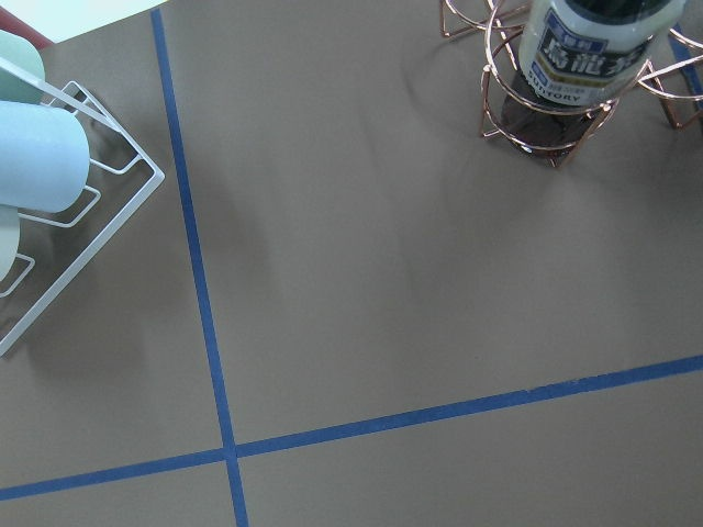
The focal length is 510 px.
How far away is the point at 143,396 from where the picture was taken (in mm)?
426

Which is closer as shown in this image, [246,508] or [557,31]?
[557,31]

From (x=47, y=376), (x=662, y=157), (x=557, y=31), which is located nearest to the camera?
(x=557, y=31)

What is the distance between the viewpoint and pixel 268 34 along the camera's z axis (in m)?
0.439

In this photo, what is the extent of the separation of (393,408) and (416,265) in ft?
0.361

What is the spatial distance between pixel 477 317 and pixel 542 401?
0.073 metres

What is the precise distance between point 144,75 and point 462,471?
1.402 ft

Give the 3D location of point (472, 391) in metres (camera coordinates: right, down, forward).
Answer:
(0.088, 0.091, 0.374)

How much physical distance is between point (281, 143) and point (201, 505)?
0.300 m

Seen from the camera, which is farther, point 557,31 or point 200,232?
point 200,232

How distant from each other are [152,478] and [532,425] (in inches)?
11.91

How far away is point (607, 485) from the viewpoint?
0.349 m

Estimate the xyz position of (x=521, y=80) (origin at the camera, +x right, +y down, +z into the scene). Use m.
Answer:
(0.097, -0.106, 0.292)

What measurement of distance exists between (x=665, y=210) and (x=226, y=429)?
1.204 feet

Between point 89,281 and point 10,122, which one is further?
point 89,281

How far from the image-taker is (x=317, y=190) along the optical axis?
41.4cm

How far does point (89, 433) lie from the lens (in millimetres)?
433

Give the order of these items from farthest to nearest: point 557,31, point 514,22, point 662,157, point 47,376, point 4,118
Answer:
1. point 47,376
2. point 514,22
3. point 662,157
4. point 4,118
5. point 557,31

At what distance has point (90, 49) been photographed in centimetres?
47.6

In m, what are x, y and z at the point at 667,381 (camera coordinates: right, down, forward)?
(0.215, 0.079, 0.348)

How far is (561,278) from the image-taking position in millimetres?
369

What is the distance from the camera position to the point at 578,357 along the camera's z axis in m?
0.361

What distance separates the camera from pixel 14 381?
45.3 cm
